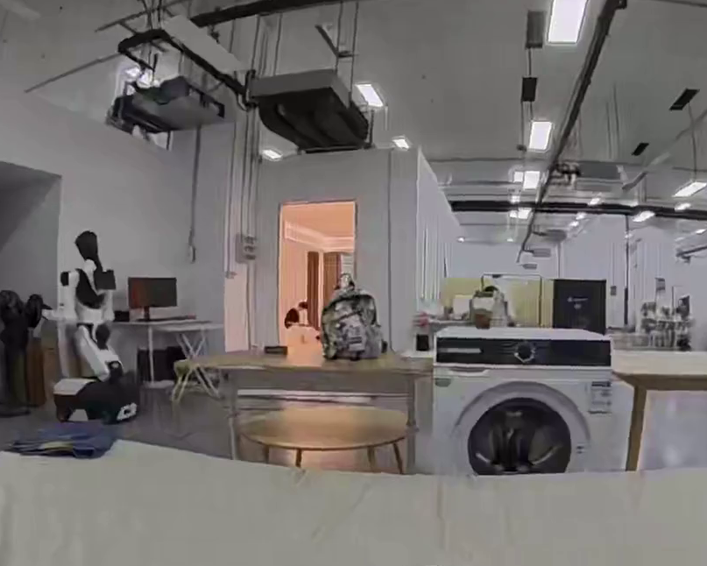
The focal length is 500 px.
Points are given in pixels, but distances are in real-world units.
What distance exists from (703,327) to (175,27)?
26.443 ft

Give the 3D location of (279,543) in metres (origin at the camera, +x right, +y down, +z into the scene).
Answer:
(-0.130, 0.403, 0.710)

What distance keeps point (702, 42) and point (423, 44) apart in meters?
4.52

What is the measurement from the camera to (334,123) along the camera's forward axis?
6.20 metres

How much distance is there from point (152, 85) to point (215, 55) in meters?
1.52

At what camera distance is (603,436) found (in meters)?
1.43

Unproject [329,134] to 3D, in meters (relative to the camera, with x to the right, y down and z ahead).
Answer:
(-0.351, -1.980, 6.527)

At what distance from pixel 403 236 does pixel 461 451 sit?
17.441ft

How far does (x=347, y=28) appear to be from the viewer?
741.1 centimetres

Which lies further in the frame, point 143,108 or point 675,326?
point 675,326

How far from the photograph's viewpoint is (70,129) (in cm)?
496.7

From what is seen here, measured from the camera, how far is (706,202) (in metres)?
6.91

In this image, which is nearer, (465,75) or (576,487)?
(576,487)

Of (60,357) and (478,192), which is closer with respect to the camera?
(60,357)

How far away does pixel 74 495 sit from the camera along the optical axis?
2.790ft

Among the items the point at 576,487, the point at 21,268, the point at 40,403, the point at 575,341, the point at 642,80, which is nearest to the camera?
the point at 576,487

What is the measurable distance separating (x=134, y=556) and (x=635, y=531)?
0.81 metres

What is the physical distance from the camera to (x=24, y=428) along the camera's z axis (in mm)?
3575

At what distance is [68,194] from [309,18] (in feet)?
14.58

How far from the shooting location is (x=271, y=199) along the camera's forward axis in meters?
7.22

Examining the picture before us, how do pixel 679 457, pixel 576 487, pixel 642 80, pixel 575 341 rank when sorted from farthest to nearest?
pixel 642 80
pixel 679 457
pixel 575 341
pixel 576 487

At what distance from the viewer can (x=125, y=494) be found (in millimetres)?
884

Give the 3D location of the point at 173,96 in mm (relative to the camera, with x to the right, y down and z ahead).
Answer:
(-2211, -2265, 5623)
